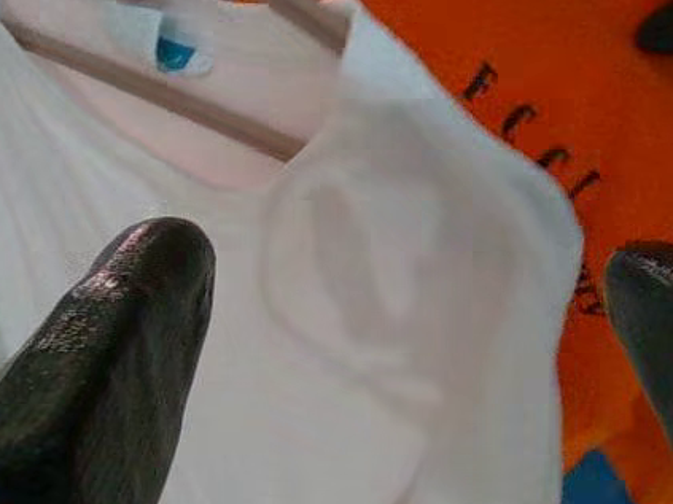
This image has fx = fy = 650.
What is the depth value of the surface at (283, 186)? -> The camera is 9.7 in from the surface at (283, 186).
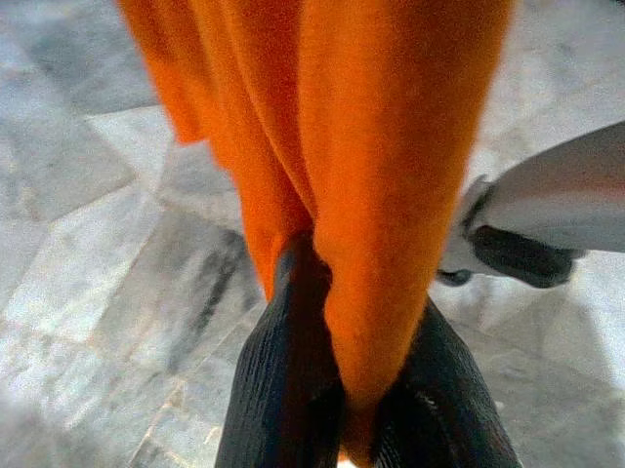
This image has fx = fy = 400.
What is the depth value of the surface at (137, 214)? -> The camera is 26.3 in from the surface at (137, 214).
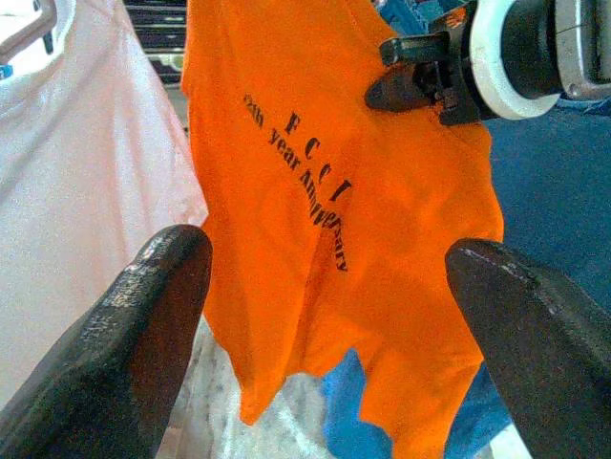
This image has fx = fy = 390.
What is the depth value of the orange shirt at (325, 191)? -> The camera is 14.3 in from the orange shirt at (325, 191).
